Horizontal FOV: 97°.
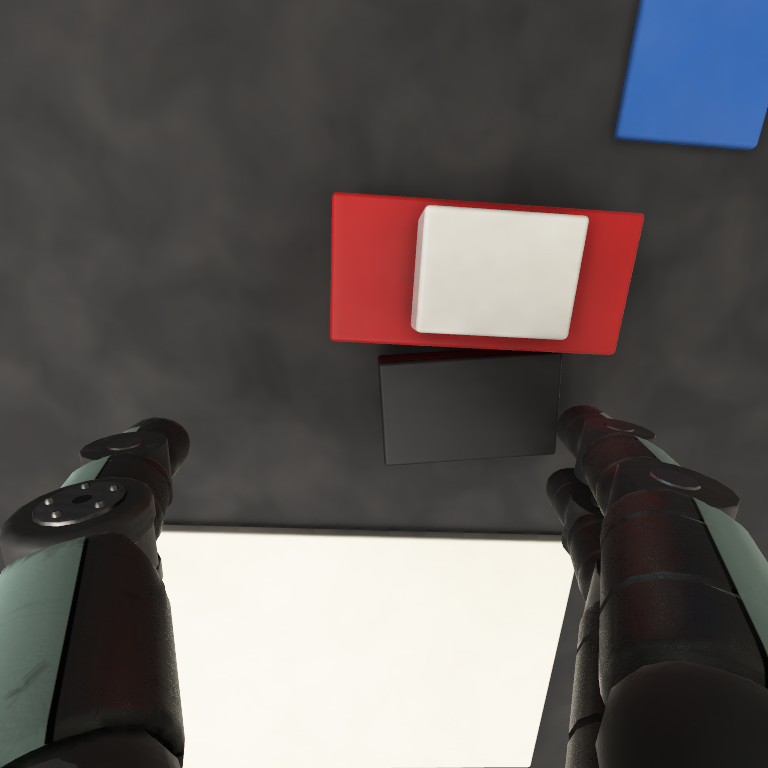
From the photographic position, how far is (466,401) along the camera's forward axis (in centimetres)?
16.9

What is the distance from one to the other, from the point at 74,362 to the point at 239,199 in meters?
0.12

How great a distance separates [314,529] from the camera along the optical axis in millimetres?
209

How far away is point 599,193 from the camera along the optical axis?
0.17 m

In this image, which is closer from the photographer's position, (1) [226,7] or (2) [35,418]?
(1) [226,7]

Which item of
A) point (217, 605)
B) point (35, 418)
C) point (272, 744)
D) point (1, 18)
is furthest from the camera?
point (272, 744)

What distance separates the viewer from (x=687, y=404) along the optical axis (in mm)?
200

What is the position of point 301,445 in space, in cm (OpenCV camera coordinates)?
(-4.8, 3.6, 19.8)

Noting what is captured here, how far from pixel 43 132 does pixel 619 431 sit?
0.901 feet

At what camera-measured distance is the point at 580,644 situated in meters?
0.08

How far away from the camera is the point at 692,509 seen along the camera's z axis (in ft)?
0.23

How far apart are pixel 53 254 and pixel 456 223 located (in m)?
0.20

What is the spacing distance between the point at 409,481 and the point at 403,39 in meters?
0.22

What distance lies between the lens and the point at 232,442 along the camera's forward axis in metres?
0.20

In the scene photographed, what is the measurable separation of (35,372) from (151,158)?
5.06 inches

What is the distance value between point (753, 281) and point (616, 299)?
105 millimetres

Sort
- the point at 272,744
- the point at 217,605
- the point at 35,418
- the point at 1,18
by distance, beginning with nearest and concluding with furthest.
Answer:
the point at 1,18, the point at 35,418, the point at 217,605, the point at 272,744

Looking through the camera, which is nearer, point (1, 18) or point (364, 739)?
point (1, 18)

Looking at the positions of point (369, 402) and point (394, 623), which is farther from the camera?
point (394, 623)

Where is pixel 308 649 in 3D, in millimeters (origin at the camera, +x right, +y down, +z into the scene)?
(-50, 175, 224)

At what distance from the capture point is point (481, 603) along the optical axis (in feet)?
0.72

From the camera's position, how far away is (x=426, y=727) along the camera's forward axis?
24.5 centimetres

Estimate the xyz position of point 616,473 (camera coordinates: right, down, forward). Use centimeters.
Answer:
(6.1, 2.3, 8.9)
